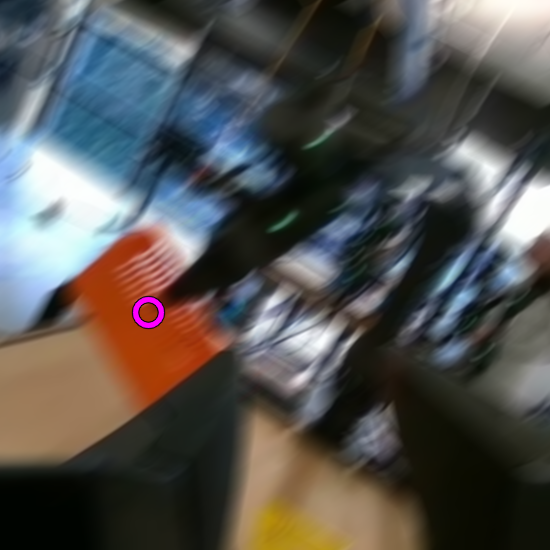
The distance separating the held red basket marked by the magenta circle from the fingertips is 0.379 m.
